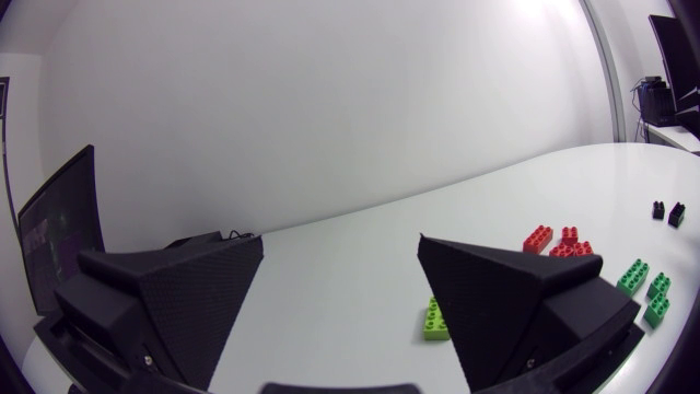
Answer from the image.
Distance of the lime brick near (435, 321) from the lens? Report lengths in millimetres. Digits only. 238
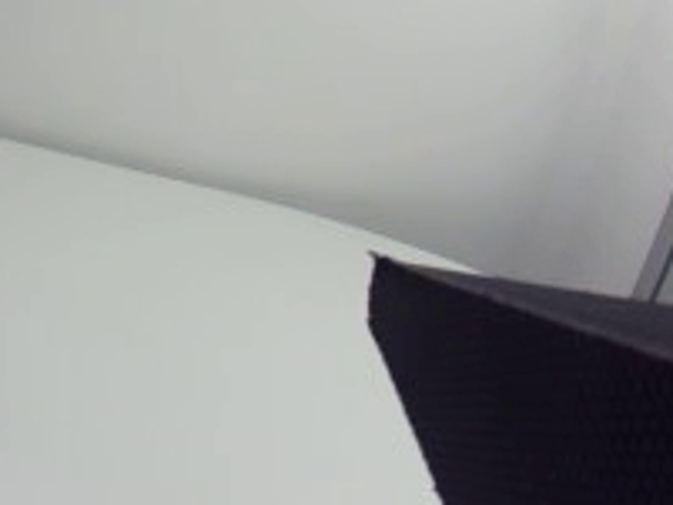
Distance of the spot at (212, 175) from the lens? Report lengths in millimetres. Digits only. 810
